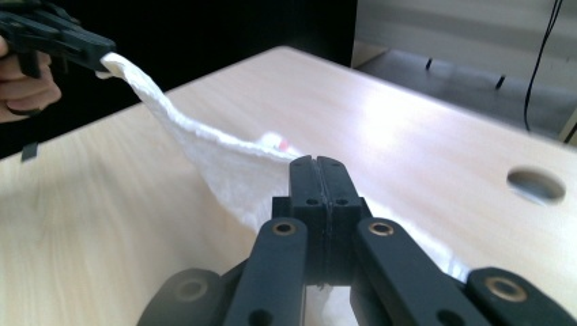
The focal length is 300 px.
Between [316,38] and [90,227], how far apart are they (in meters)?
1.083

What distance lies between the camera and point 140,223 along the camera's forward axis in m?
0.332

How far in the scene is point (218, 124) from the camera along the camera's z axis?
47.0 cm

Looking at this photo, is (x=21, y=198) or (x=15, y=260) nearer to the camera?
(x=15, y=260)

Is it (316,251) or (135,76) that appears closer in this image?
(316,251)

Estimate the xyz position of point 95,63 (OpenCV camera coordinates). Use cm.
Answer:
(-15.4, -8.1, 23.6)

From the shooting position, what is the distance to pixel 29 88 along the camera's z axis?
0.276m

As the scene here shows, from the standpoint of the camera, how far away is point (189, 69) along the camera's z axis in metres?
0.891

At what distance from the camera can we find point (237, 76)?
1.958 feet

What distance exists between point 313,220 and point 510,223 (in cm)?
28.3

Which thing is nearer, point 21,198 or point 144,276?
point 144,276

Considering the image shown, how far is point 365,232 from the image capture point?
0.069m

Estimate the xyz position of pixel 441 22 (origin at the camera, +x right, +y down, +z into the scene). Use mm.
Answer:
(722, -663, 1372)

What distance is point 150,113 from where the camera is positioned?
20.65 inches

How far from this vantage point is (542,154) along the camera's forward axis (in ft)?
1.100

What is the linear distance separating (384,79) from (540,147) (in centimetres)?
166.6

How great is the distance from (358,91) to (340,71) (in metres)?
0.087
